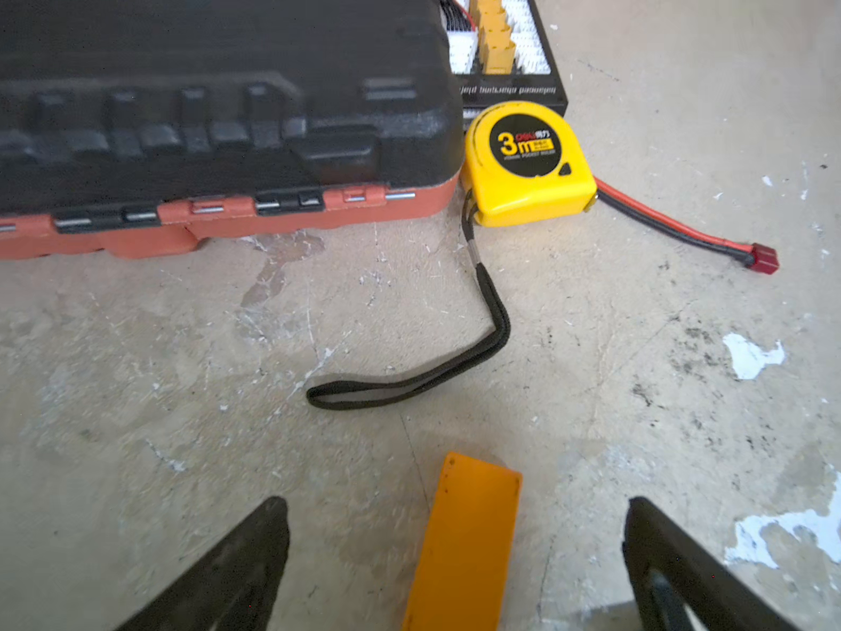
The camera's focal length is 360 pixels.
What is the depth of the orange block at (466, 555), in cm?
11.9
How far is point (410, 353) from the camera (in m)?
0.15
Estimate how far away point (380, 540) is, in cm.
12.9
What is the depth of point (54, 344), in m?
0.14
